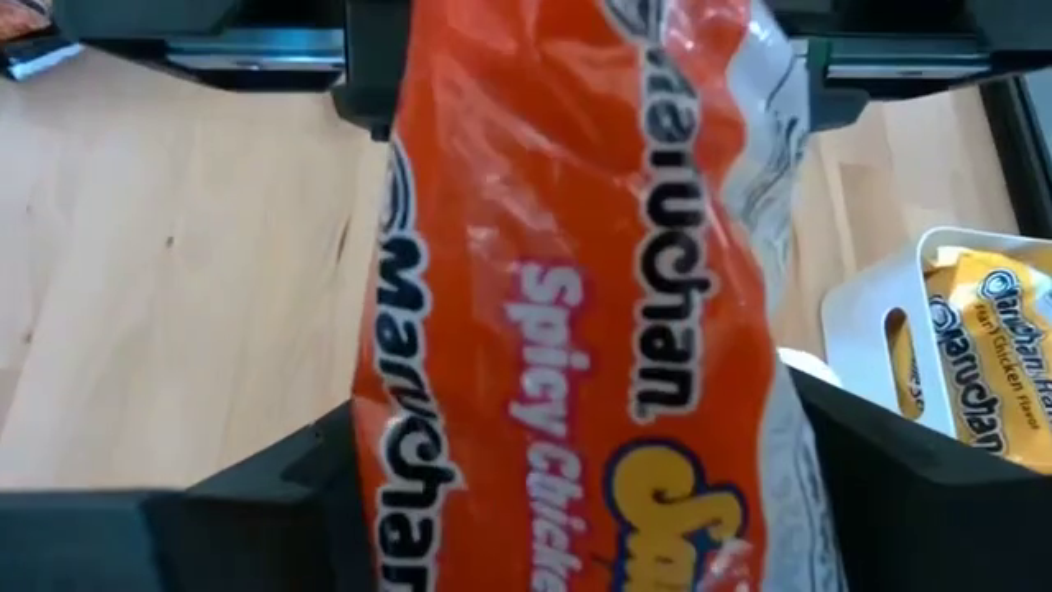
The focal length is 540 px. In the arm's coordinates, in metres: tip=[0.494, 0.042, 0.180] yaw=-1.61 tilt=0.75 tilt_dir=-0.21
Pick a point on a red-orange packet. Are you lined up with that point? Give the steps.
Red-orange packet: pixel (574, 296)
Where the gripper would land if it went straight down: (574, 382)
Error right in the picture ≈ -0.013 m
Error up in the picture ≈ -0.002 m
Picture right, in the arm's axes = (cos(yaw), sin(yaw)) = (cos(-1.61), sin(-1.61)) = (-0.039, -0.999)
Picture up, in the arm's axes = (-sin(yaw), cos(yaw)) = (0.999, -0.039)
Move = error right · picture right + error up · picture up = -0.013 · (-0.039, -0.999) + (-0.002) · (0.999, -0.039) = (-0.001, 0.013) m
Goal = tip + move = (0.494, 0.042) + (-0.001, 0.013) = (0.493, 0.055) m
Length of the move = √((-0.001)² + 0.013²) = 0.013 m
Lined up (within 0.02 m)? 0.013 < 0.02, so yes
